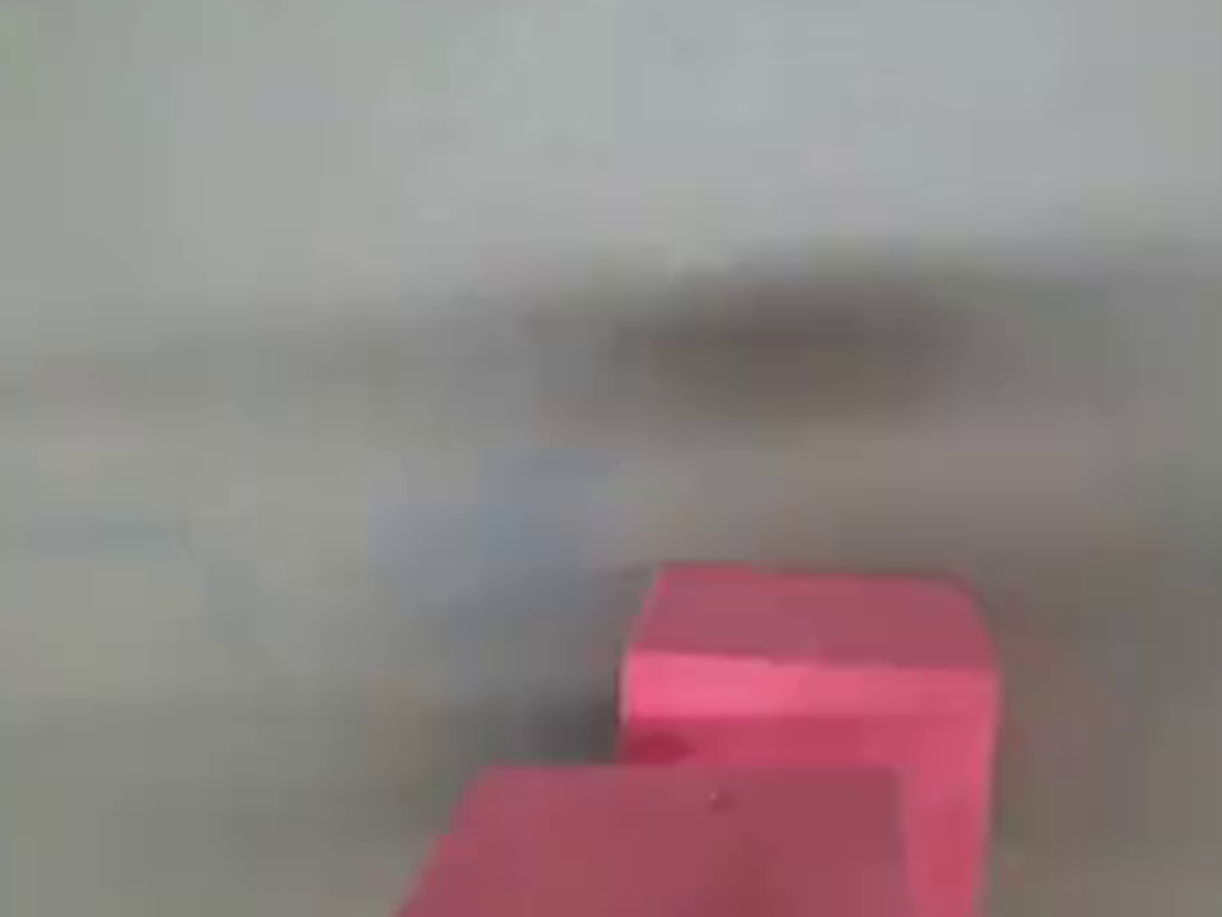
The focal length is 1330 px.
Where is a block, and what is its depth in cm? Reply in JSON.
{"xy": [756, 664], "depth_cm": 21.4}
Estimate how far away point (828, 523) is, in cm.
27.1
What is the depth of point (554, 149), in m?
0.255
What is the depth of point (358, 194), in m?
0.258
